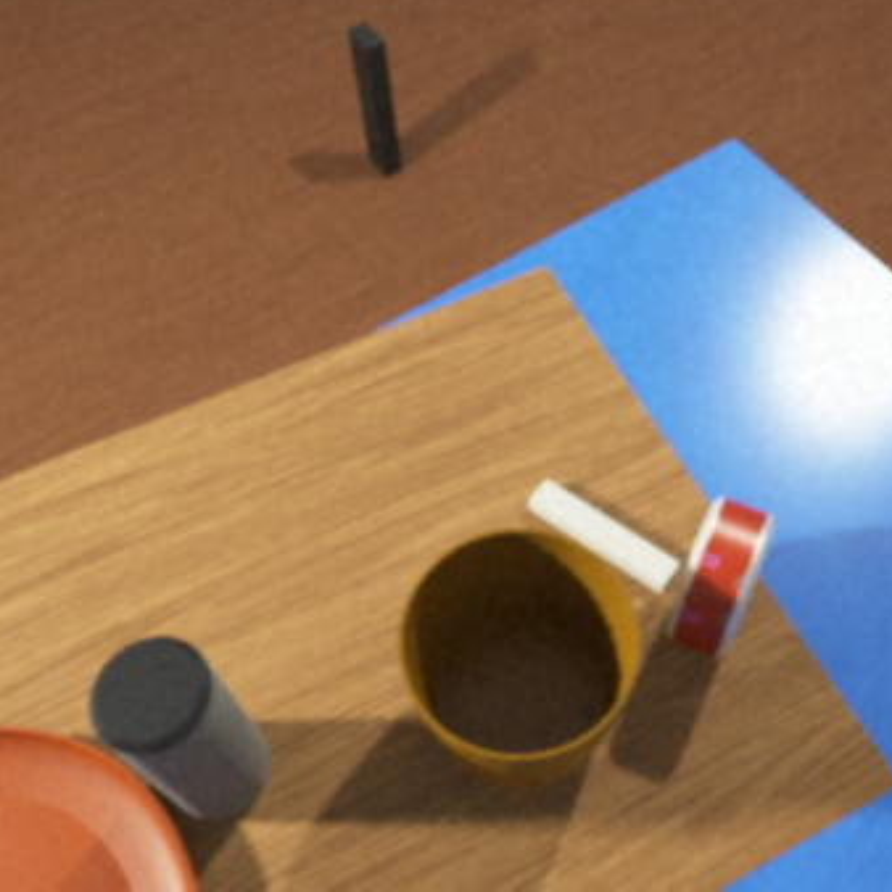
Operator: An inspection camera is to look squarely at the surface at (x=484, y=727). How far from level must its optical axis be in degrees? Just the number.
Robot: 90
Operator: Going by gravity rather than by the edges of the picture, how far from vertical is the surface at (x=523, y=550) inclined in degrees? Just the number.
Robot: 4
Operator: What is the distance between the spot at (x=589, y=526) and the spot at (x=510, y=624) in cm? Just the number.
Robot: 7.7
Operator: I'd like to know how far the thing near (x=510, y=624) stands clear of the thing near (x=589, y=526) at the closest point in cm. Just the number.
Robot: 5.2
